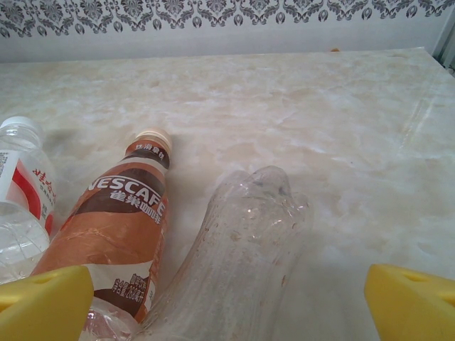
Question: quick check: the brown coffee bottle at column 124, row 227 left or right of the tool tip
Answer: left

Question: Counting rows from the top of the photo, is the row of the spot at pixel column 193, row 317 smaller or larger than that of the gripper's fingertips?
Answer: larger

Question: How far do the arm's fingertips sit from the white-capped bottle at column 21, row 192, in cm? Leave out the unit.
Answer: 15.5

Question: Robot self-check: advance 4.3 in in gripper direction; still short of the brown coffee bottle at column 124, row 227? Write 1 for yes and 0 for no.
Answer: 0

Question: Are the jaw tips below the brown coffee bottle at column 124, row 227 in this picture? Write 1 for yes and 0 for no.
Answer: 1

